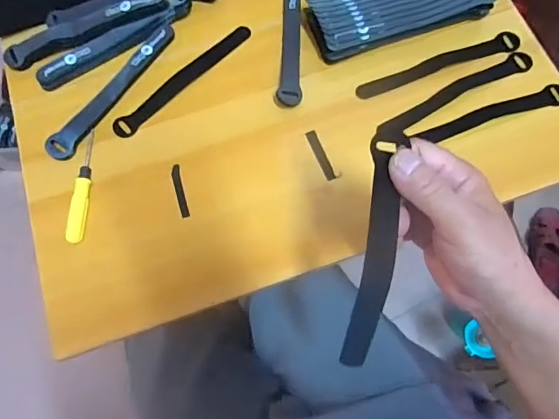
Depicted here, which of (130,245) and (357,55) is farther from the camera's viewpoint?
(357,55)

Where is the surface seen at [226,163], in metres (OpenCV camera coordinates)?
(-0.057, -0.049, 0.480)

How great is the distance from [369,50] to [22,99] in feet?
1.317

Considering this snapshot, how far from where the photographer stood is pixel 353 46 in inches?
19.47

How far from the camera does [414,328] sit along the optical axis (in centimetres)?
88.3

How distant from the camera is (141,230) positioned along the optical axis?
46.0cm

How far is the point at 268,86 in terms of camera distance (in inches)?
20.07

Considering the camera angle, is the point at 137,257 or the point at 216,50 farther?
the point at 216,50

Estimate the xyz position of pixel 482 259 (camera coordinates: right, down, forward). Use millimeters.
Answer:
(122, 30, 265)

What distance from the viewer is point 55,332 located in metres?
0.415

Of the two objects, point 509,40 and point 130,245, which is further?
point 509,40

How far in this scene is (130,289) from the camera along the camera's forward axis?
1.449ft

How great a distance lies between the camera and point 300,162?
0.473 metres

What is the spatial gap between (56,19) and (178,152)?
22.5cm

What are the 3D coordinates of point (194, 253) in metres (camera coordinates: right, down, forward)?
(-0.088, 0.046, 0.459)

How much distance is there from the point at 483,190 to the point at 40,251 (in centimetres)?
40.9

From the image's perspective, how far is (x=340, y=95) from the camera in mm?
501

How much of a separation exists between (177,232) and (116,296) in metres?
0.086

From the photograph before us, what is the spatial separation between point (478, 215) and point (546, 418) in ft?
0.499

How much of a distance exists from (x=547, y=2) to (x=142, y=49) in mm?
837

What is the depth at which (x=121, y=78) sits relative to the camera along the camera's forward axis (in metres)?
0.507
